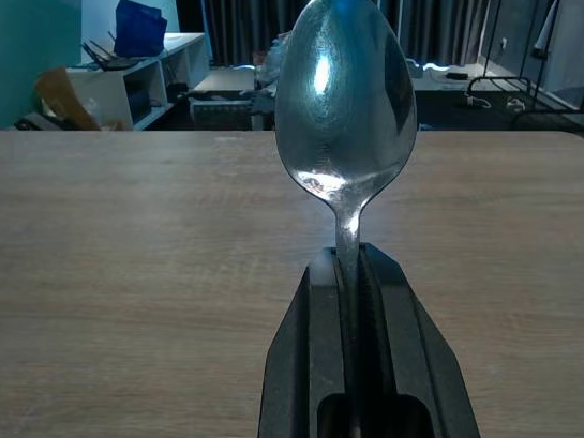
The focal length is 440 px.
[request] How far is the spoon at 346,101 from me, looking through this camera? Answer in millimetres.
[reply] 120 mm
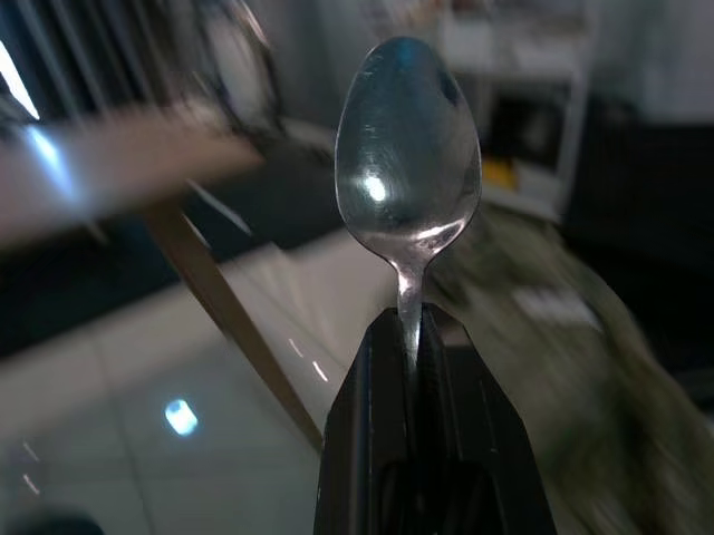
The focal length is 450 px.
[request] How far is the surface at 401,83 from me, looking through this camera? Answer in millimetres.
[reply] 132 mm
